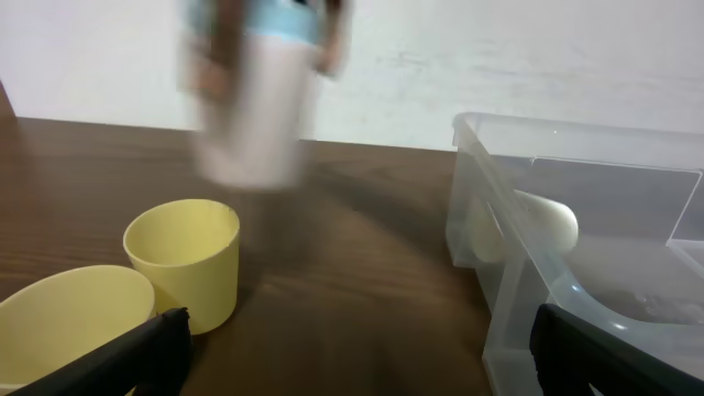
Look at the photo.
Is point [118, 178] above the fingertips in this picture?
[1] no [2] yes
[2] yes
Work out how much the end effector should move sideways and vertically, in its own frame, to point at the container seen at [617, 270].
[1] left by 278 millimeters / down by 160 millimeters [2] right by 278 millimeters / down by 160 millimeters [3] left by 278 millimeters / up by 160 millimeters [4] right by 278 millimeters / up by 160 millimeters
[2] right by 278 millimeters / down by 160 millimeters
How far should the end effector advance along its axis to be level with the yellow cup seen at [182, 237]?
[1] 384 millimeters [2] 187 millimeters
[2] 187 millimeters
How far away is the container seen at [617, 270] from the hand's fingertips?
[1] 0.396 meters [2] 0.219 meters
[1] 0.396 meters
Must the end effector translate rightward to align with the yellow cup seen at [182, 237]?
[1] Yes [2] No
[2] No
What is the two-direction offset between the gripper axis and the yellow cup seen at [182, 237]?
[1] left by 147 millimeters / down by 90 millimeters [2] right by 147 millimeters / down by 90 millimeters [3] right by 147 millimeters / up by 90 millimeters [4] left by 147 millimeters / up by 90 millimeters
[1] left by 147 millimeters / down by 90 millimeters
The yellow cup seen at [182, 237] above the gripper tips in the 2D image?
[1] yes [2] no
[1] yes
